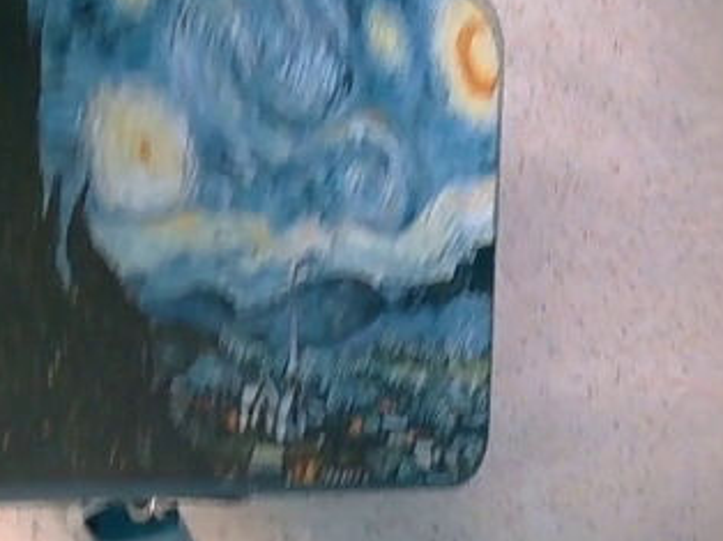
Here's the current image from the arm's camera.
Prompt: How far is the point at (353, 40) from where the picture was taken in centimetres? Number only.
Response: 20

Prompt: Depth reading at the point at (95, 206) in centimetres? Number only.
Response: 15

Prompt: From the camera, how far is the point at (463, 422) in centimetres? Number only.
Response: 22

